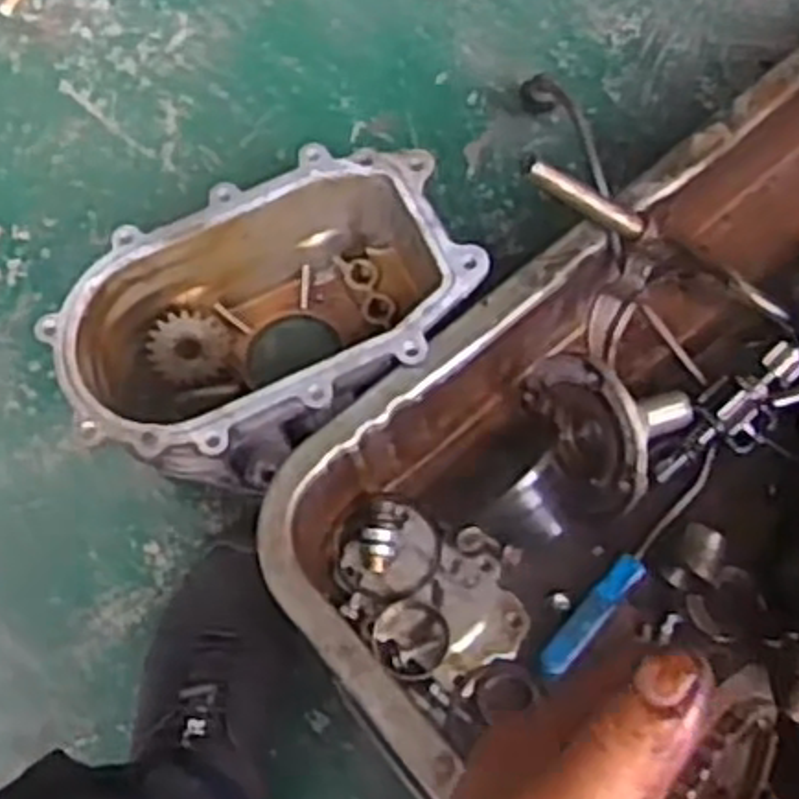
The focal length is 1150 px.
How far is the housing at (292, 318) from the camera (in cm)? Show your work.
Endpoints: (86, 442), (433, 158)
Physical size ~ 31.3 cm
Size in the image = sqrt((433 - 86)**2 + (442 - 158)**2) = 448 px
Depth = focal length * physical size / size in the image = 1150 * 31.3 / 448 = 80.3 cm
